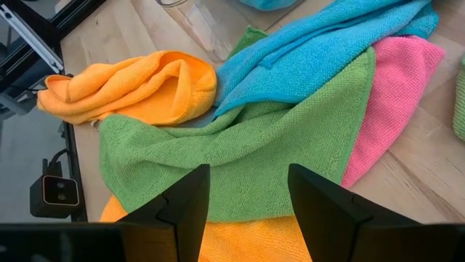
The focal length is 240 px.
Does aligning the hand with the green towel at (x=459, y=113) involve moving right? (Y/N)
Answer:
Y
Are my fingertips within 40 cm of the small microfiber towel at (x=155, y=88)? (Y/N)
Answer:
Y
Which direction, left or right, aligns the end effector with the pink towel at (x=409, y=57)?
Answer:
Right, I think.
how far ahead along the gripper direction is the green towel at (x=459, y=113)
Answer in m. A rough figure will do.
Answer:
About 0.08 m along the axis.
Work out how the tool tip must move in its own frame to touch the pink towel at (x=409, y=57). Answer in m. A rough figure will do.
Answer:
It's 0.14 m right, 0.05 m up and 0.10 m forward in the gripper's frame.
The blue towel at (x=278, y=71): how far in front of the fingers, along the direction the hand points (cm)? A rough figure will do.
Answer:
Something like 12 cm.
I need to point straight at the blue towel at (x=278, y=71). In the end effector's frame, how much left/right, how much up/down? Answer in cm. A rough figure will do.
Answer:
To center the blue towel at (x=278, y=71) on the tool axis, the gripper moves 3 cm right and 3 cm up.
